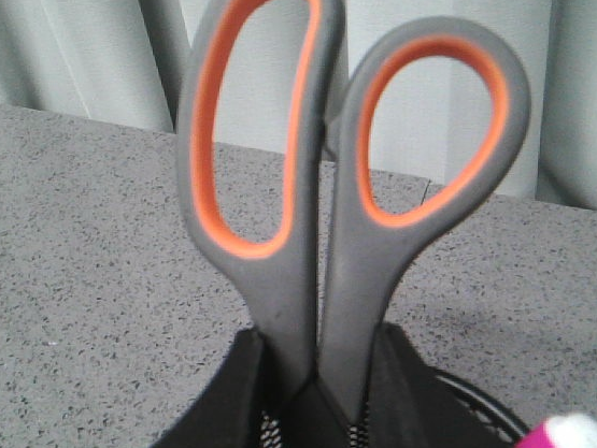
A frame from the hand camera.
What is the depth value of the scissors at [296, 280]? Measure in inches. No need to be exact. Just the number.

5

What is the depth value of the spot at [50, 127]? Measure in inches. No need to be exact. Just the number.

18

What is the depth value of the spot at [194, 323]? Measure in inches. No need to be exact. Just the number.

11

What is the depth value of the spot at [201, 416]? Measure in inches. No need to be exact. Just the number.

3

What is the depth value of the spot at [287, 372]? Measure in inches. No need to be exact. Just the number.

5

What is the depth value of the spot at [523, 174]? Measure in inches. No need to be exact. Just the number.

14

